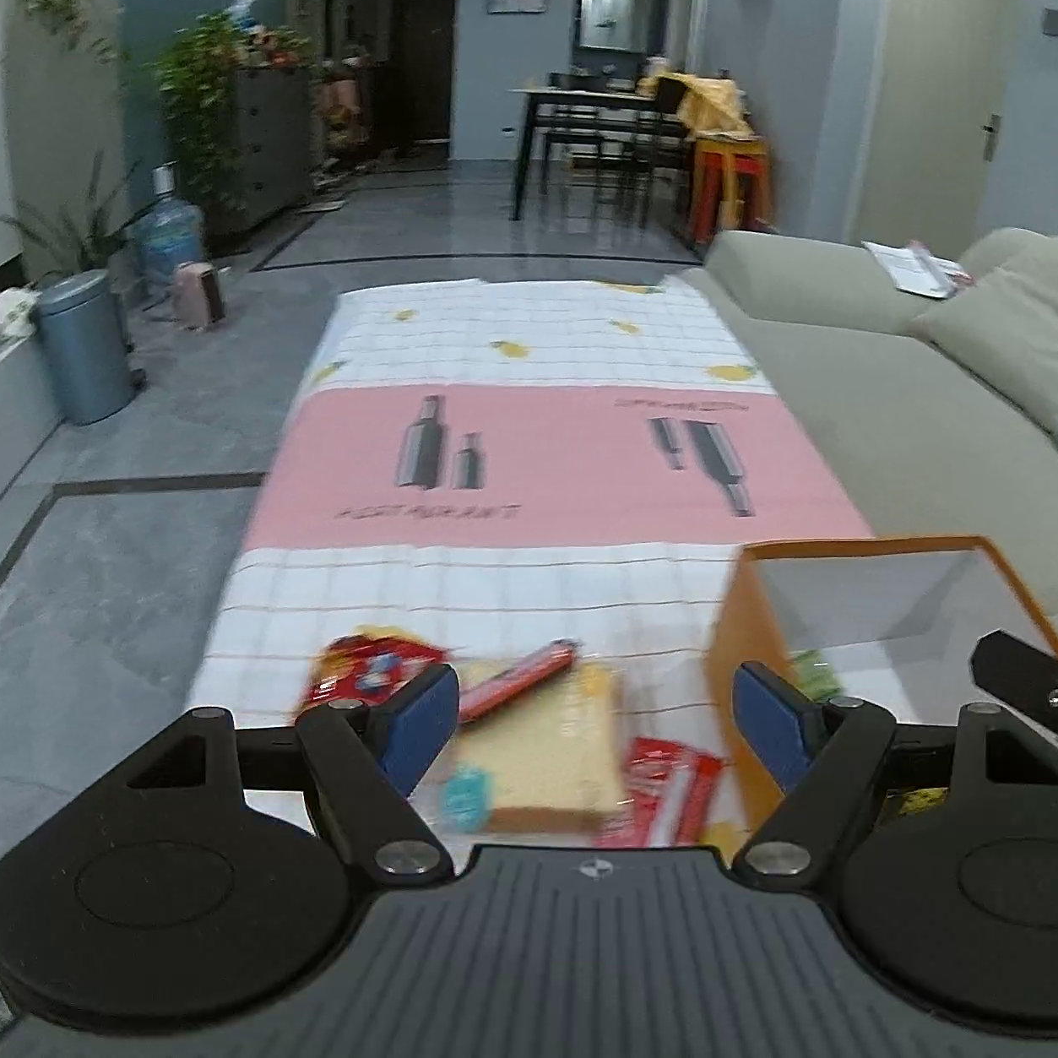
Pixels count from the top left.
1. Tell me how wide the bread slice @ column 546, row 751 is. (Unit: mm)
95 mm, roughly.
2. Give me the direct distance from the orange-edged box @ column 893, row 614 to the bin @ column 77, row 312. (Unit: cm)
Around 181.1 cm.
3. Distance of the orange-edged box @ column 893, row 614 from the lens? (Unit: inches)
About 17.4 in from the camera.
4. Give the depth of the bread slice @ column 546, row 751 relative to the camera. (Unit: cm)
Close to 34.6 cm.
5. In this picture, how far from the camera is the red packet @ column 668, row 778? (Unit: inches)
Depth: 14.2 in.
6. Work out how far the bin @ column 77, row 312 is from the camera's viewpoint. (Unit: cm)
Around 113.6 cm.
